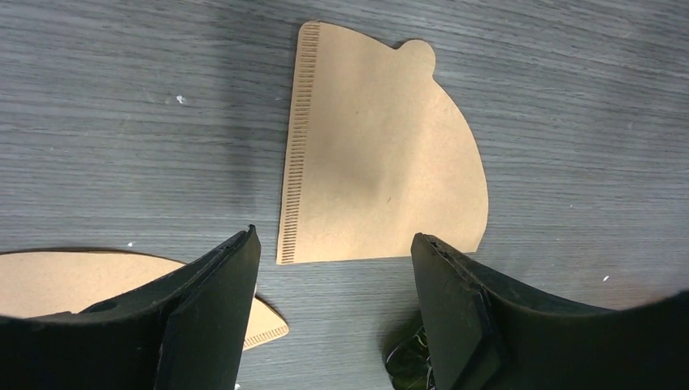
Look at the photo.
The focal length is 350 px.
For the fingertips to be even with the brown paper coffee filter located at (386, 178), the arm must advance 3.4 cm.
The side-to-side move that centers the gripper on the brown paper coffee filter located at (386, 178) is 2.4 cm right.
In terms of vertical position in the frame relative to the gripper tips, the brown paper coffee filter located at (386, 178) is further up.
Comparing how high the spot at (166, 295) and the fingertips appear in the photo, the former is lower.
